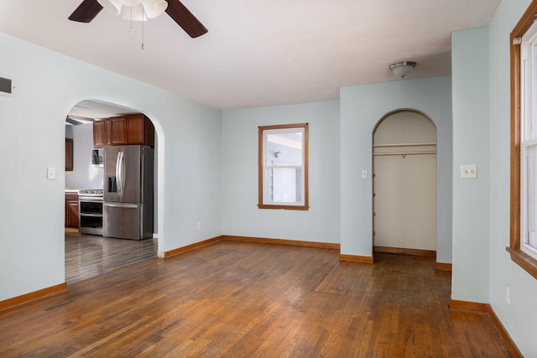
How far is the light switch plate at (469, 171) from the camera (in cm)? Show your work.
Edges: (460, 171), (477, 171)
Real size ~ 15.1 cm
Apparent size = 477 - 460 = 17 px
Focal length ~ 320 px
Depth = focal length * real size / apparent size = 320 * 15.1 / 17 = 284.2 cm
